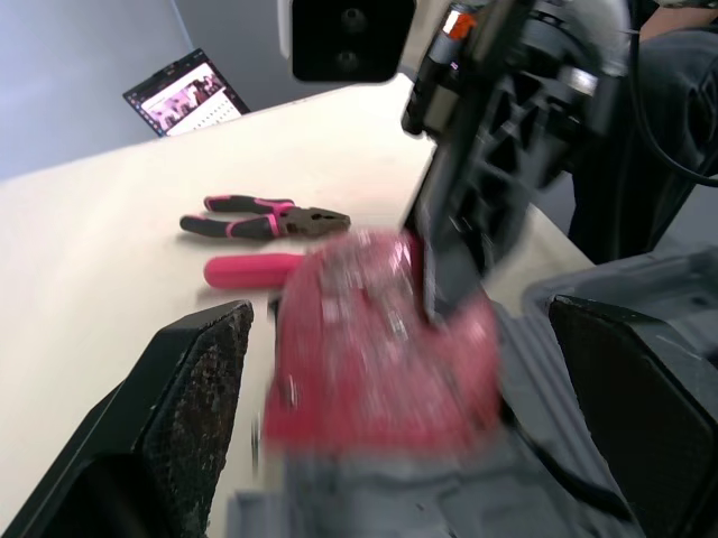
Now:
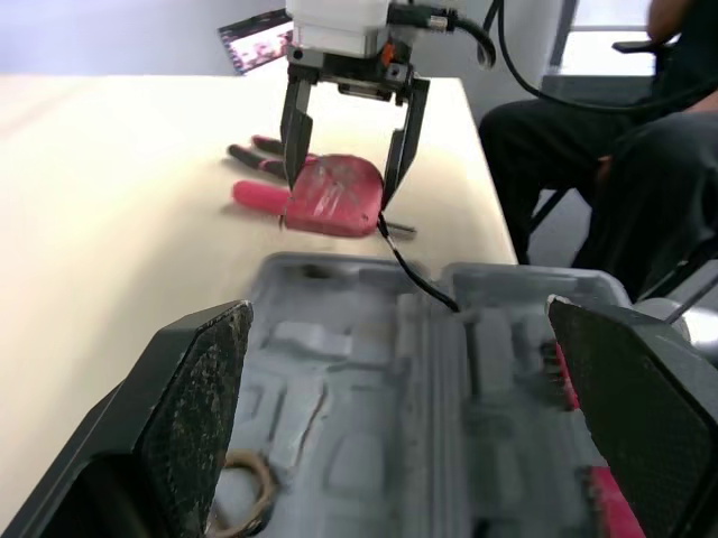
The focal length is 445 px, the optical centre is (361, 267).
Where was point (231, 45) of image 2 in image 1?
[142, 108]
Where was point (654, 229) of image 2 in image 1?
[645, 169]
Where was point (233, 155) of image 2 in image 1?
[187, 228]
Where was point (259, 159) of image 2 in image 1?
[224, 224]
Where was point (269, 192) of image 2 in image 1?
[252, 262]
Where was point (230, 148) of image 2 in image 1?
[182, 221]
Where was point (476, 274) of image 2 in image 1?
[562, 290]
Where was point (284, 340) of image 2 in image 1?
[358, 471]
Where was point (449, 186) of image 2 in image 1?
hidden
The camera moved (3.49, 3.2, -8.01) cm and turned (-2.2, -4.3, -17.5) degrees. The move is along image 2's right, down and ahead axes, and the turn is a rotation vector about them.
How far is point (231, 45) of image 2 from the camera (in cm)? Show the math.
Match in image 1: (142, 108)
Lens distortion: small
Corrected for the turn = (142, 108) rotated by (2.2, 4.3, 17.5) degrees = (237, 40)
Disparity in x = 237 - 231 = 6 px, too small to triangulate
Depth ≈ 91.5 cm
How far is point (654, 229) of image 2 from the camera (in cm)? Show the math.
Match in image 1: (645, 169)
Lens distortion: small
Corrected for the turn = (645, 169) rotated by (2.2, 4.3, 17.5) degrees = (716, 246)
Disparity in x = 716 - 654 = 62 px
Pixels from centre = 716 - 361 = 355 px
Depth = (focal length * move right - pixels from centre * move ahead) / disparity = (445 * 3.49 - 355 * (-8.01)) / 62 = (1553.05 - (-2843.55)) / 62 = 4396.6 / 62 = 70.9 cm
